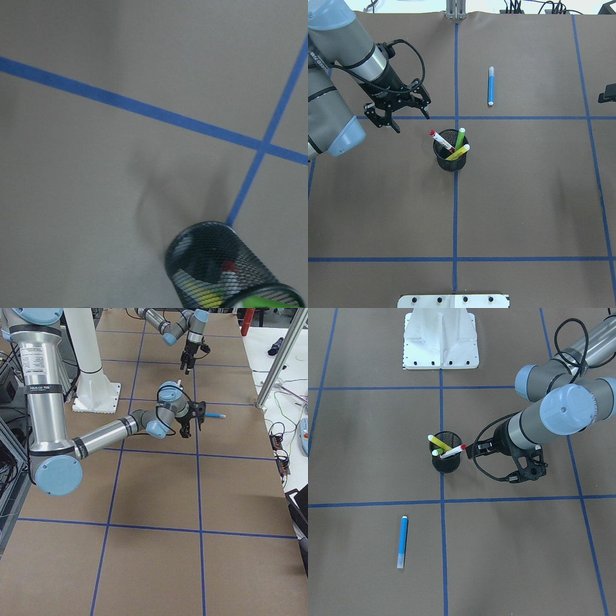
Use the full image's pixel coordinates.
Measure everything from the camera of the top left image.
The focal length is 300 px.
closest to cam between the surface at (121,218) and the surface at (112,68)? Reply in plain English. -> It looks like the surface at (112,68) is nearer.
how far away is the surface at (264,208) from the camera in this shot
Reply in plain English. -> Depth: 31.5 centimeters.
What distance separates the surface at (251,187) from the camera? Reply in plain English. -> 30.2 centimeters from the camera.
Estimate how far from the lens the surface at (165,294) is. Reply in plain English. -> Estimated at 31.5 centimeters.
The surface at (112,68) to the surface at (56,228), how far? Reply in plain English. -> roughly 14.4 centimeters
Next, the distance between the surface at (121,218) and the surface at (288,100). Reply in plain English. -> Straight line: 19.0 centimeters.
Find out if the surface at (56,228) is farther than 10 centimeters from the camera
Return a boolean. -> true
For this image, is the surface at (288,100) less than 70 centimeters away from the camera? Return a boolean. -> true
